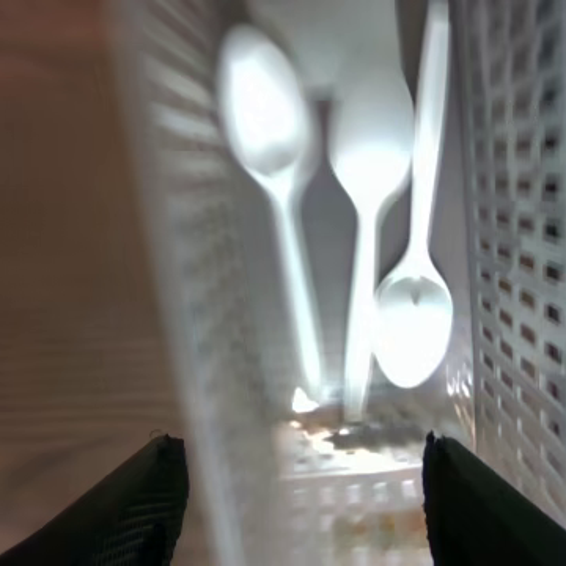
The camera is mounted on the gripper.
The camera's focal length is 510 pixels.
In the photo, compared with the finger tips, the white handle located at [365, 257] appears higher.
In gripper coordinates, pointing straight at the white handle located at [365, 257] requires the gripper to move down.
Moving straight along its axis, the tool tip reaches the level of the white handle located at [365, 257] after 15.5cm.
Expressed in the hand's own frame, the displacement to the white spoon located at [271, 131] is 1.2cm left, 3.2cm up and 17.1cm forward.
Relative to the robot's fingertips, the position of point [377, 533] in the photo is lower.
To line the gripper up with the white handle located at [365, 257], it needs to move 3.3cm right.
